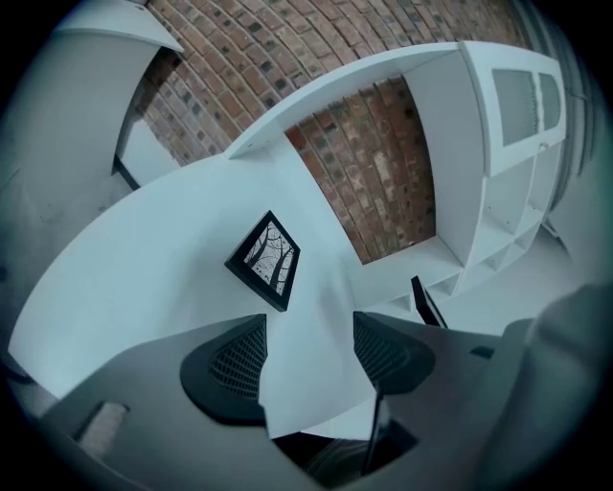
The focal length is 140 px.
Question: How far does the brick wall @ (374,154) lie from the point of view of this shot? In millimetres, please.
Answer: ~461 millimetres.

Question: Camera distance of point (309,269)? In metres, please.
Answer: ~0.350 metres.

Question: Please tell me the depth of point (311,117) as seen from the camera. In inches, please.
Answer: ~15.5 inches.

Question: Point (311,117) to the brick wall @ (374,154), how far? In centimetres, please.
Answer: ~26.4 centimetres.

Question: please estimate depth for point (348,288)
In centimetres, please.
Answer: ~61.5 centimetres.

